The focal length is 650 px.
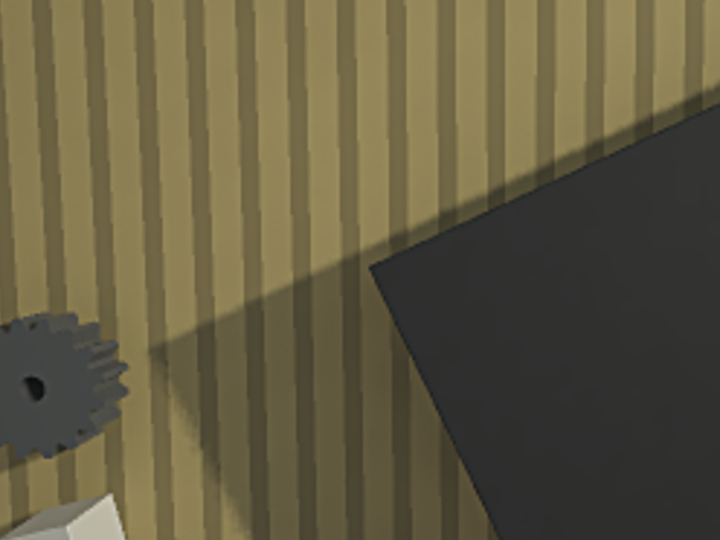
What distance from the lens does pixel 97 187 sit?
0.272 meters

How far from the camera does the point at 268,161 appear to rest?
258 mm

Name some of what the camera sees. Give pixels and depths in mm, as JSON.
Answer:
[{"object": "gear", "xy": [65, 370], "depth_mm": 262}]

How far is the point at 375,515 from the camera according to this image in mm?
262

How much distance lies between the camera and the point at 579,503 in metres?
0.203

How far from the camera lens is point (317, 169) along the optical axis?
10.03 inches

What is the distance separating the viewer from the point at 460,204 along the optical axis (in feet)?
0.804
